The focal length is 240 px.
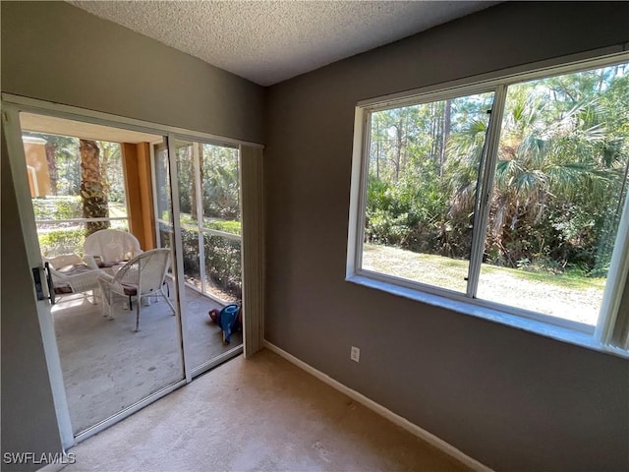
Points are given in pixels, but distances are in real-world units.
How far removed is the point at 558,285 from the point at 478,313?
15.2 inches

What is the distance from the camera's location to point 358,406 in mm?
1820

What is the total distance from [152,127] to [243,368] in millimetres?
2022

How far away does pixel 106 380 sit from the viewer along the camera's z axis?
6.17 ft

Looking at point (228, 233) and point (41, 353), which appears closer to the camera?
point (41, 353)

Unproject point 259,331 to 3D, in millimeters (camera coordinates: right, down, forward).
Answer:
(-551, 968, 2459)

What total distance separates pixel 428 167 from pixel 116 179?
2255 mm

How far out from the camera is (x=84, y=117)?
4.38 feet

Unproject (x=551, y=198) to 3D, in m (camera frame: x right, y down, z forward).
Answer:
(1.16, -0.18, 1.19)

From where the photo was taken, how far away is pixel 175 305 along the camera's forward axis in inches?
75.3

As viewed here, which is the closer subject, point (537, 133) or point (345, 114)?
point (537, 133)

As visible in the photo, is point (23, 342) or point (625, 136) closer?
point (625, 136)

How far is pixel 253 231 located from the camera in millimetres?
2246

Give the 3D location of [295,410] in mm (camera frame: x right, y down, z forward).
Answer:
(-138, 1257, 1754)

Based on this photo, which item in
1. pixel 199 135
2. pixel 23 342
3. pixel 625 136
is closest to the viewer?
pixel 625 136

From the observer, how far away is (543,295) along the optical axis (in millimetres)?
1262

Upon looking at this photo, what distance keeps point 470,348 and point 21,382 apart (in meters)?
2.35

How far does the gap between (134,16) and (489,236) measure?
2.26 metres

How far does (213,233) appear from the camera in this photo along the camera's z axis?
2678mm

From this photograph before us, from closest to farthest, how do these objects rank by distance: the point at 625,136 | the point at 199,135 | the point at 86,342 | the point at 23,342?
1. the point at 625,136
2. the point at 23,342
3. the point at 199,135
4. the point at 86,342

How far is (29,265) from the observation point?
3.96ft

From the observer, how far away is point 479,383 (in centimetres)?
136

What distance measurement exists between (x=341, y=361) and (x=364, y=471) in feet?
2.17
